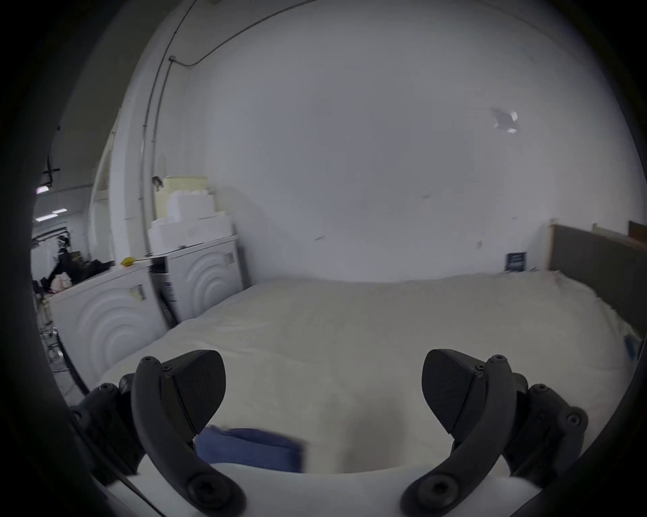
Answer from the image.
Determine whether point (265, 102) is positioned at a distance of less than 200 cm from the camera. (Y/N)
Y
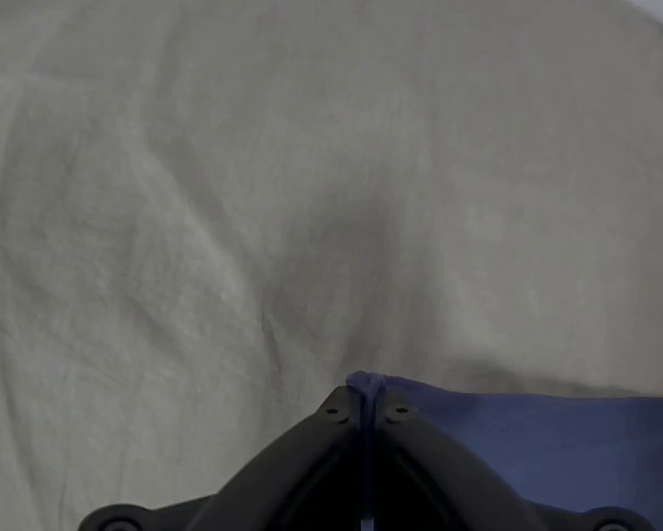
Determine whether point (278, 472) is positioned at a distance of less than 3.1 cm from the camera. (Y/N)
N
